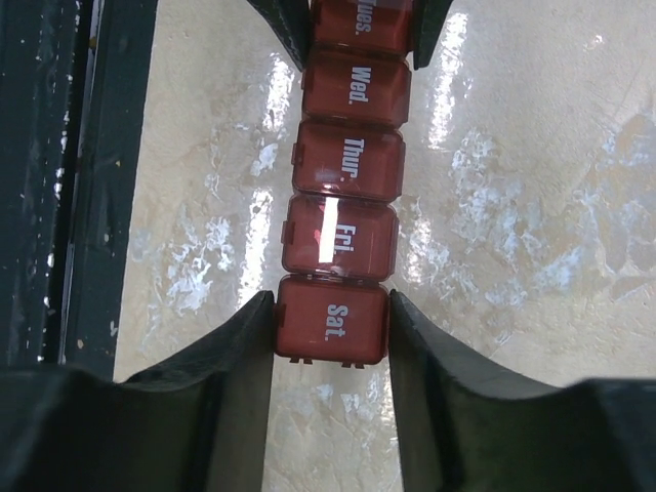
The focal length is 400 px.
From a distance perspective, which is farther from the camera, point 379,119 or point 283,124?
point 283,124

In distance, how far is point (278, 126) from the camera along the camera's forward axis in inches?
8.62

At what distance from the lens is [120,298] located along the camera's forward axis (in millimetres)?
245

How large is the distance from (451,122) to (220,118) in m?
0.125

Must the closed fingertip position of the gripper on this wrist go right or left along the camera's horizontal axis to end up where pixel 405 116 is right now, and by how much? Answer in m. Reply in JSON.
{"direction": "right", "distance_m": 0.028}

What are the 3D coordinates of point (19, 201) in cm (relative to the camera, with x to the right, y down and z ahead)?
(-17.8, -2.9, 22.4)

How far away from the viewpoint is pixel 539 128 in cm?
21.1

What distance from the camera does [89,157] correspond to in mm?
230

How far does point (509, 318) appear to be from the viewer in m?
0.217

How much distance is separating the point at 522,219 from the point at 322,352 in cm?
14.0

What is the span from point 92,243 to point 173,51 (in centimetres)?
12.2

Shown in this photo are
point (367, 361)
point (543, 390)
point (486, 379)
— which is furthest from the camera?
point (367, 361)

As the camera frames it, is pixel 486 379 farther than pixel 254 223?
No

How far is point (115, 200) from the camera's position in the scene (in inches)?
9.57

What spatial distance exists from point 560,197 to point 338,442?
0.180 m

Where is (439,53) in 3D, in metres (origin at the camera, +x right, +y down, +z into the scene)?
(0.055, -0.105, 0.212)

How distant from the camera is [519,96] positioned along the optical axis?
0.211 metres

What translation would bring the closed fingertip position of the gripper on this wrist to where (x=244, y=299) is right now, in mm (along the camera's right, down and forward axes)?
(-50, 9, 76)

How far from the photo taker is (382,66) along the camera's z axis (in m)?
0.149

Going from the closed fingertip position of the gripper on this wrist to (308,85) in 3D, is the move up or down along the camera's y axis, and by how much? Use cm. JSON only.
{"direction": "up", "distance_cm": 7.9}

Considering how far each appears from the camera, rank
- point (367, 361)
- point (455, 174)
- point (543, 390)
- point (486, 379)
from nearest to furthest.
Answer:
point (543, 390) < point (486, 379) < point (367, 361) < point (455, 174)

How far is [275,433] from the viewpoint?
8.97 inches

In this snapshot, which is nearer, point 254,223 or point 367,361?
point 367,361

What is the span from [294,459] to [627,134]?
0.253m

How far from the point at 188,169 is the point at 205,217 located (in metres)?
0.028

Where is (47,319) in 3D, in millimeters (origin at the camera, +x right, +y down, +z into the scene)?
(-166, 39, 229)

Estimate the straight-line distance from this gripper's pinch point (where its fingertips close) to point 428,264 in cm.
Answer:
8.7
